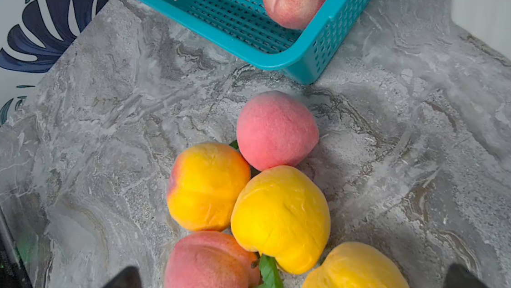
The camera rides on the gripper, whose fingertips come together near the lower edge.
camera-to-yellow peach at pixel (210,175) distance (cm)	27
the yellow peach at pixel (210,175) side-to-side offset from the gripper axis (cm; use signs: + is right)	-8
